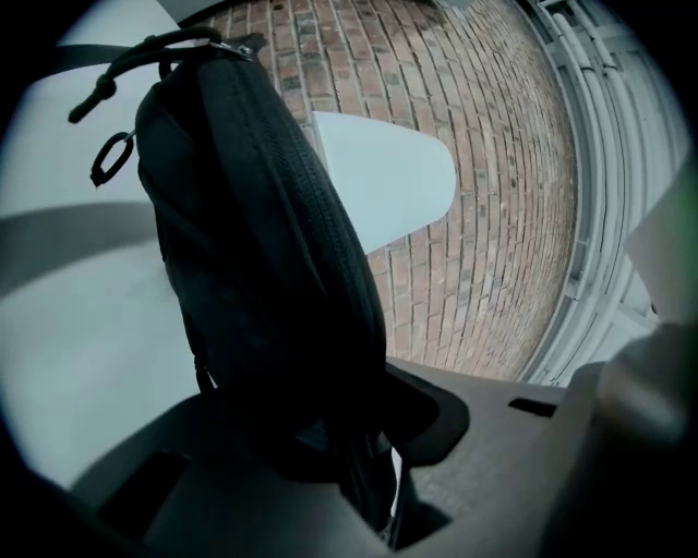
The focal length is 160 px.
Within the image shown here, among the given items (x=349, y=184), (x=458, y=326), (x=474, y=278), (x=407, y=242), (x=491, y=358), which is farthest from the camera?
(x=491, y=358)

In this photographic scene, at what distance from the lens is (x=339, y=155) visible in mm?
128

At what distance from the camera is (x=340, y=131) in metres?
0.128

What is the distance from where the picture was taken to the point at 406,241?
15.92 inches

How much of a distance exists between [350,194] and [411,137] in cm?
11.7

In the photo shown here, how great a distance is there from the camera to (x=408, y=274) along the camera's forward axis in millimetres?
440

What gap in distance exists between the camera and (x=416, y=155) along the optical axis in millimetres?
157

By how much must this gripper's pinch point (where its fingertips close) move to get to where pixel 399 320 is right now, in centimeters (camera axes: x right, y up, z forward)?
(14.8, -8.5, 38.8)

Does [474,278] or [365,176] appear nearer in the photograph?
[365,176]

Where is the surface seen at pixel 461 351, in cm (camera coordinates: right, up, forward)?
(51.1, -34.2, 63.5)

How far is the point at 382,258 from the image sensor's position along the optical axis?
41.2 centimetres

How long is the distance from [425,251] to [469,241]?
16.3 centimetres

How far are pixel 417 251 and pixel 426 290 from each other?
0.133 metres

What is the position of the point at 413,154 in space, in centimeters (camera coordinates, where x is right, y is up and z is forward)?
(7.3, 14.1, 15.6)

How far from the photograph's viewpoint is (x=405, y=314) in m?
0.491

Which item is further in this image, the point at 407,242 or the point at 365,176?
the point at 407,242

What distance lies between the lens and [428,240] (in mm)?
412

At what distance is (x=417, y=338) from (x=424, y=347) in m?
0.073

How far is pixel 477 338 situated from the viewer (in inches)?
24.52

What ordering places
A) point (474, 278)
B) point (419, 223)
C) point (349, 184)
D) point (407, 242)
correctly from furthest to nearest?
point (474, 278) → point (407, 242) → point (419, 223) → point (349, 184)

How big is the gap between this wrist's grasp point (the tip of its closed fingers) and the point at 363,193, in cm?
14.0

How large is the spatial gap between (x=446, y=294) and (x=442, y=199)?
38.6 centimetres

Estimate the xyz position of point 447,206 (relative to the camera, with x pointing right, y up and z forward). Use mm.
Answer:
(142, 103, 210)

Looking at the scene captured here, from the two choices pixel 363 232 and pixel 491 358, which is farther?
pixel 491 358

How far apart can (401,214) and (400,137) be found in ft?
0.298

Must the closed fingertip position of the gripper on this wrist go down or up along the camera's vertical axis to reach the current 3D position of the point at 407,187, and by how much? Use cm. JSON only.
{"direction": "up", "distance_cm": 15.4}
